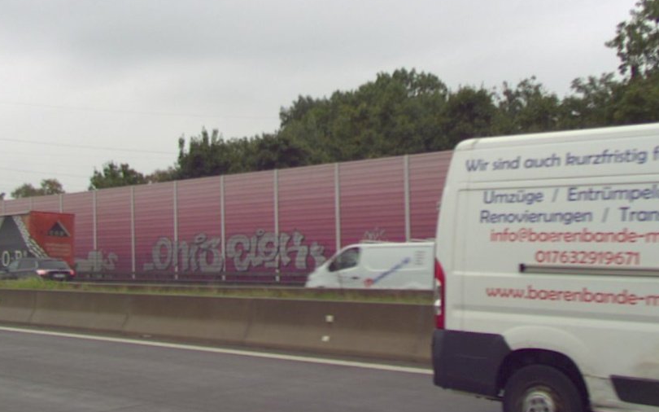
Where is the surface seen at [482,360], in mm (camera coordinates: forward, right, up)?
(6581, 1236, -1213)

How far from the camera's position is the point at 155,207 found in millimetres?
47576

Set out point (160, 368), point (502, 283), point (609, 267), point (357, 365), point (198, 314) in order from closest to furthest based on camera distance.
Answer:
1. point (609, 267)
2. point (502, 283)
3. point (357, 365)
4. point (160, 368)
5. point (198, 314)

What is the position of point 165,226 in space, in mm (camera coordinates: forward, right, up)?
(46940, -9582, -1188)

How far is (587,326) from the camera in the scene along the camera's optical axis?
610 centimetres

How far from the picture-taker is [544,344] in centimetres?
627

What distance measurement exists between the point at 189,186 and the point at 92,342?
31645 mm

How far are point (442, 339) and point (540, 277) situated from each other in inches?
39.1

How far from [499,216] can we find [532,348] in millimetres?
1060

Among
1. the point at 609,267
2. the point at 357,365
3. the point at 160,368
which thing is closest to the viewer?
the point at 609,267

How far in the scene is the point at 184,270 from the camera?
45.8 m

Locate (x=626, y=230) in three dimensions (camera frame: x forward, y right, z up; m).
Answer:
(5.98, 2.13, -0.17)

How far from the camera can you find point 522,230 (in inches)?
255

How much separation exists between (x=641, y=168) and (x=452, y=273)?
1685 millimetres

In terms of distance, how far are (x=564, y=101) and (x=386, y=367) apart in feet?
103

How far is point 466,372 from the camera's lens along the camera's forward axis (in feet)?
21.6

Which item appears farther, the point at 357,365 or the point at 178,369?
the point at 178,369

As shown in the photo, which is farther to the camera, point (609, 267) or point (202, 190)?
point (202, 190)

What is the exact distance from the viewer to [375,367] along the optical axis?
7272mm

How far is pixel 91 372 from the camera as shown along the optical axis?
35.3ft

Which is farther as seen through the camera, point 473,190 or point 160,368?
point 160,368

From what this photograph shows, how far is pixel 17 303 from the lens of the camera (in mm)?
19015

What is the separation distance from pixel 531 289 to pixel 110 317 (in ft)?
39.6
